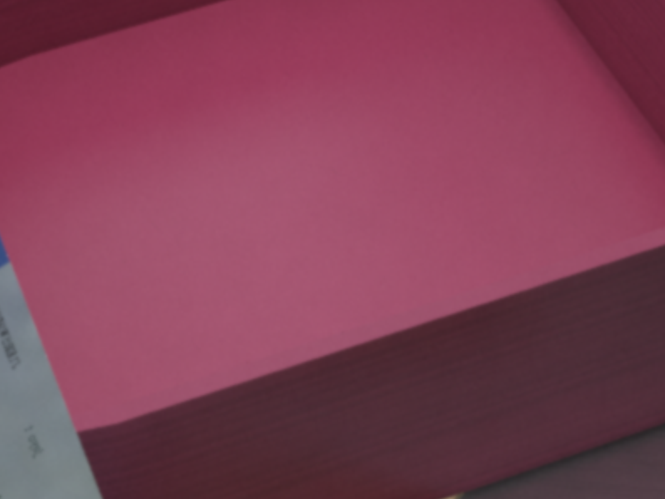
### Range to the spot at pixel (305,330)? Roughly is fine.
Approximately 54 cm

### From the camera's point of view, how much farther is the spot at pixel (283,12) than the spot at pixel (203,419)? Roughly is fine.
Approximately 24 cm

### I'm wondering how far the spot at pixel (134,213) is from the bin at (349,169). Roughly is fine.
Approximately 8 cm

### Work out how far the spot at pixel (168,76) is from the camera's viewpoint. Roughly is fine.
Approximately 66 cm

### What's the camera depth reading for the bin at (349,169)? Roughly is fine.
Approximately 60 cm

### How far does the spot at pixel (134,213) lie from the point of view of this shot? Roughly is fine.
Approximately 60 cm

